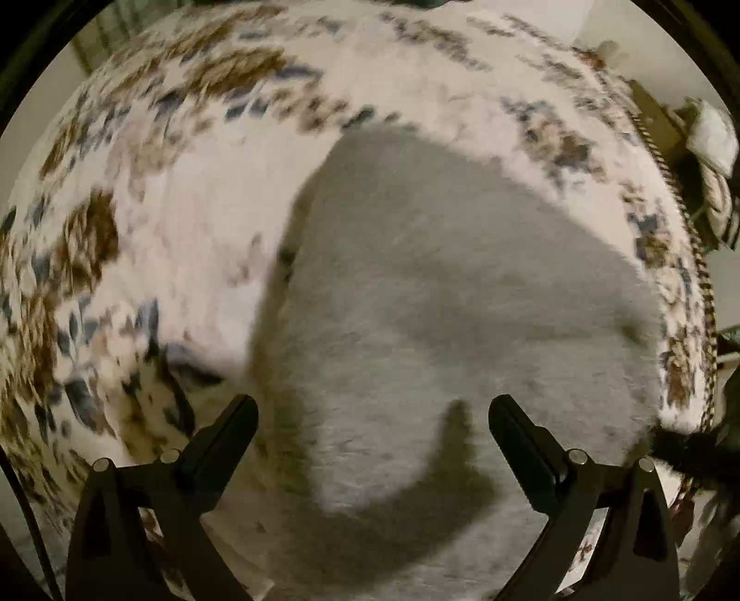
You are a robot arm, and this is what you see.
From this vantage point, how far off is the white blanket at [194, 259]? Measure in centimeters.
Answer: 19.1 centimetres
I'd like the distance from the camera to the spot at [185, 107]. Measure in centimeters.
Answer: 22.3 centimetres
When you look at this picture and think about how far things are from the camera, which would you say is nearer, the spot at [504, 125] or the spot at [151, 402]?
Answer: The spot at [151, 402]
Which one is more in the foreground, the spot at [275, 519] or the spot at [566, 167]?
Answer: The spot at [275, 519]
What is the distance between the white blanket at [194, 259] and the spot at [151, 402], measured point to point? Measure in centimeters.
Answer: 11.8 centimetres
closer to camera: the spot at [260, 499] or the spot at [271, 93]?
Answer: The spot at [260, 499]
